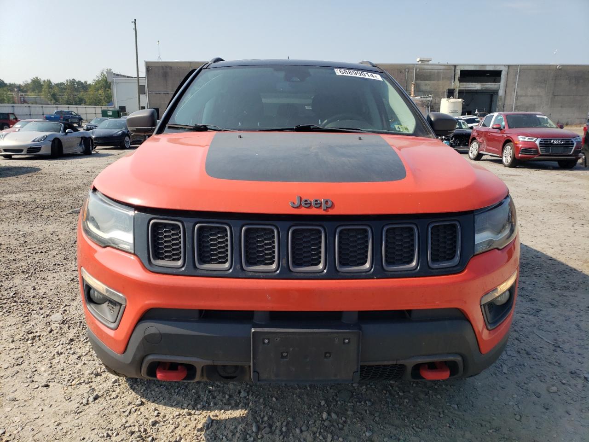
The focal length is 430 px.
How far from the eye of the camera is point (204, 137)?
7.78 feet

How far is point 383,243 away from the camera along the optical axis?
1624 millimetres

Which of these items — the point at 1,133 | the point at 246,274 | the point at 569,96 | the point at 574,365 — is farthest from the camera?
the point at 569,96

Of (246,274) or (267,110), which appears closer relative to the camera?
(246,274)

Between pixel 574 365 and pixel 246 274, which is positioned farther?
pixel 574 365

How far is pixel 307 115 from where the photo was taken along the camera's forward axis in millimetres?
2809

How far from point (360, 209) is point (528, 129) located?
1382 cm

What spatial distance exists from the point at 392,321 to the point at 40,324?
2513mm

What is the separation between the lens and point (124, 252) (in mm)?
1674

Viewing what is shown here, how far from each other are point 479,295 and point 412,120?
1537 millimetres

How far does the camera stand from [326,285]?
5.17 ft

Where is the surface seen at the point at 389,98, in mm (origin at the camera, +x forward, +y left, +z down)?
(3080, -678, -867)

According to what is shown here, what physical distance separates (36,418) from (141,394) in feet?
1.56

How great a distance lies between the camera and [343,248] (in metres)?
1.63

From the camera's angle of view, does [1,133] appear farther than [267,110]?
Yes

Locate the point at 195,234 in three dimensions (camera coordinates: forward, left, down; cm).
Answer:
(160, 36, 5)

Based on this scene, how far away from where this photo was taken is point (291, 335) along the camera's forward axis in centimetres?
156

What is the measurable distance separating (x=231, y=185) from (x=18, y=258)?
3666 mm

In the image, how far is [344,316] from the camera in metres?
1.61

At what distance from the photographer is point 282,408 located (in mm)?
2184

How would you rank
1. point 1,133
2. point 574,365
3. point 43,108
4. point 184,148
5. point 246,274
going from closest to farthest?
point 246,274
point 184,148
point 574,365
point 1,133
point 43,108

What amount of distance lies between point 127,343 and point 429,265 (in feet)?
3.90

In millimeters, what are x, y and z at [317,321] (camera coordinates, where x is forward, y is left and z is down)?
(1612, -86, 372)
